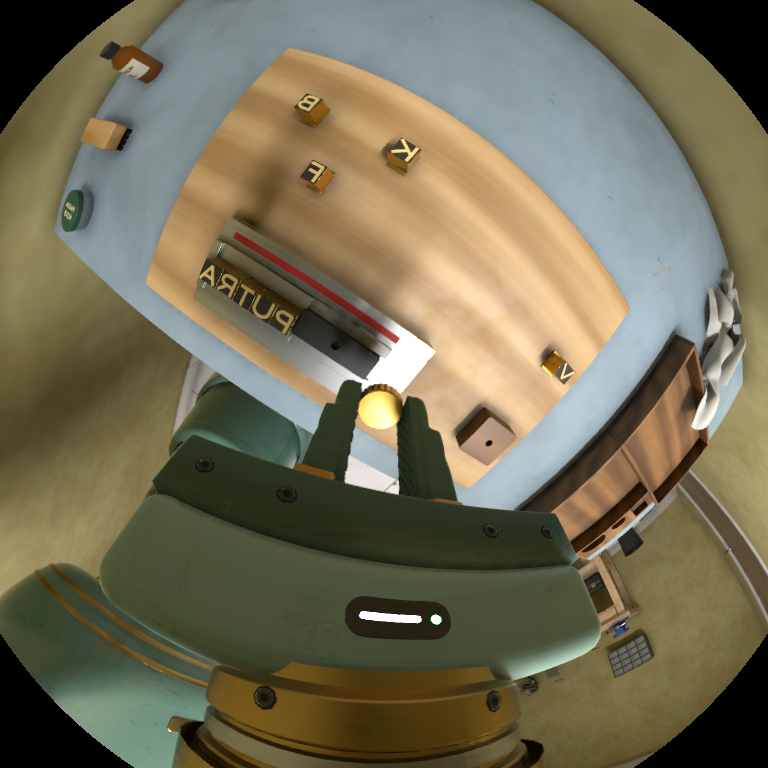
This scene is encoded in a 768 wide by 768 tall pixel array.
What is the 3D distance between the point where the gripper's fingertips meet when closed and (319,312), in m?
0.077

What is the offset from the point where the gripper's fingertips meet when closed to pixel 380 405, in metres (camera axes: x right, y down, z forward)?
(0.000, 0.000, -0.009)

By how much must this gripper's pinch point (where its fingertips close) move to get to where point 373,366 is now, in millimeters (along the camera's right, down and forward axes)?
(-5, -23, 36)

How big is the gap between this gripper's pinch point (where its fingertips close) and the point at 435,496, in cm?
7.5

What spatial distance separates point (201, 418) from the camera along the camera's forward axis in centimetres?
42.9

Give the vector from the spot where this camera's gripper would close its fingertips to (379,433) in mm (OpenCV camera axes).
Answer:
(-2, 33, 94)

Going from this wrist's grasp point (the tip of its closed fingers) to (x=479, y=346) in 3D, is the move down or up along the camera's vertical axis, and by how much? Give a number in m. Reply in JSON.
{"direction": "up", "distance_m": 0.041}

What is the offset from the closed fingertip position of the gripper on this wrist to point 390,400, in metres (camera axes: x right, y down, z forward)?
(0.005, -0.003, -0.010)

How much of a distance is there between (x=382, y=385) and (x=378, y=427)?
24 millimetres

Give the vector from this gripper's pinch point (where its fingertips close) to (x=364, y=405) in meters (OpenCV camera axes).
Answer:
(-0.008, 0.000, -0.008)

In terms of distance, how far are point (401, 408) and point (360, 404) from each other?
0.022 metres

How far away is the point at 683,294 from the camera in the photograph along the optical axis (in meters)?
0.181

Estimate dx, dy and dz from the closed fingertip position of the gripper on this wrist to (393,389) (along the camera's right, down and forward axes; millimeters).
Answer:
(7, -8, -7)

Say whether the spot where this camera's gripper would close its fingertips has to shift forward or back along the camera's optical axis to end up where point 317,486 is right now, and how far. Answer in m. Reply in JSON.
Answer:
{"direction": "back", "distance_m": 0.093}

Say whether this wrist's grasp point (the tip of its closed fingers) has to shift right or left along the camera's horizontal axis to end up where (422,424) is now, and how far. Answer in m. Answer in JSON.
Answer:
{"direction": "right", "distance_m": 0.020}

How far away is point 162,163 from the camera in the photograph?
142 mm

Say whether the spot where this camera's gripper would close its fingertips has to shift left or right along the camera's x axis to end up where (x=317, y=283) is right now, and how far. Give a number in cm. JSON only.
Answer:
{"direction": "left", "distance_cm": 4.2}

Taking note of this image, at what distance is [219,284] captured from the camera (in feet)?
0.493

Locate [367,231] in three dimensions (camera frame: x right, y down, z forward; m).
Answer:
(-0.012, -0.108, 0.175)

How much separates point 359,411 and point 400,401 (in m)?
0.022
